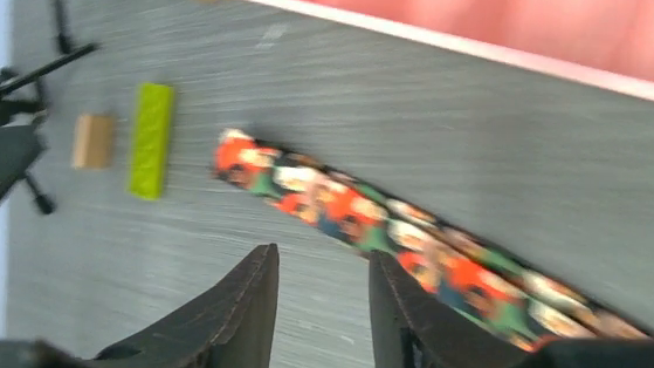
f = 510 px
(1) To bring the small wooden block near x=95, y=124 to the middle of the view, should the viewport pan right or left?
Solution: left
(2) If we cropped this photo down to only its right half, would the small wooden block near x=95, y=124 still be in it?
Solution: no
